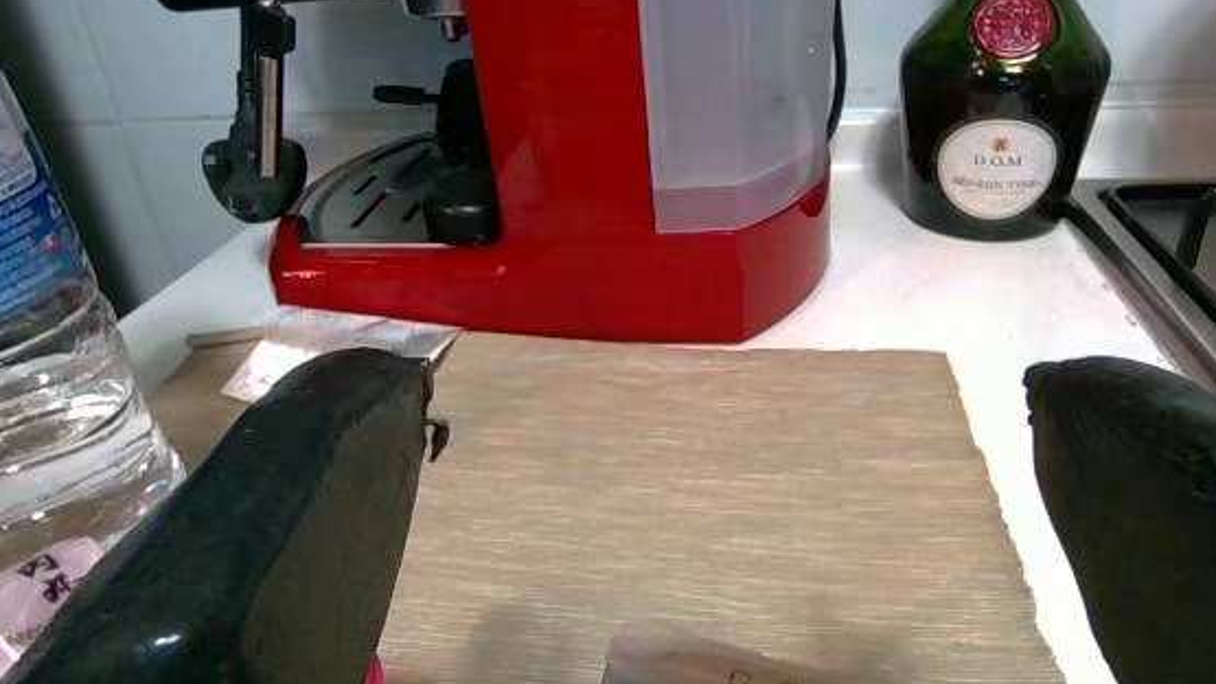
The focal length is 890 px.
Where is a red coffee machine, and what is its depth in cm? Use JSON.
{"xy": [614, 178], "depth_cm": 34.8}
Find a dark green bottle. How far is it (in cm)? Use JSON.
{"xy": [1004, 75], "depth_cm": 40.9}
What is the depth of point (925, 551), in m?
0.25
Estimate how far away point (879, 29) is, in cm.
51.4
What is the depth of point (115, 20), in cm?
56.8
